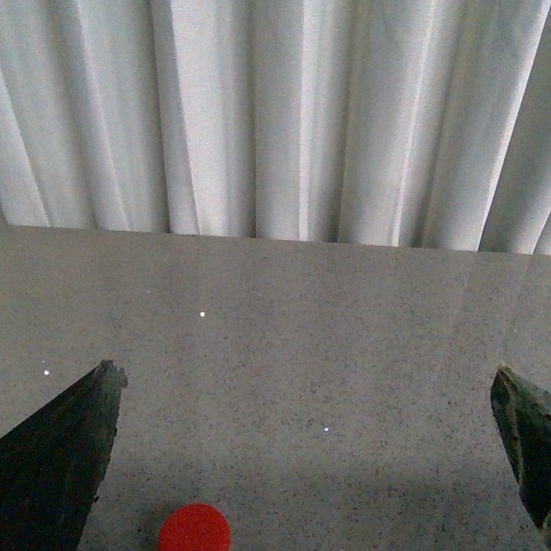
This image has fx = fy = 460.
What's the left-right and up-down distance between where the gripper is pointing and the round red cap?
Left: 43 mm, down: 160 mm
In this picture, how far from the camera is the round red cap?
Approximately 235 mm
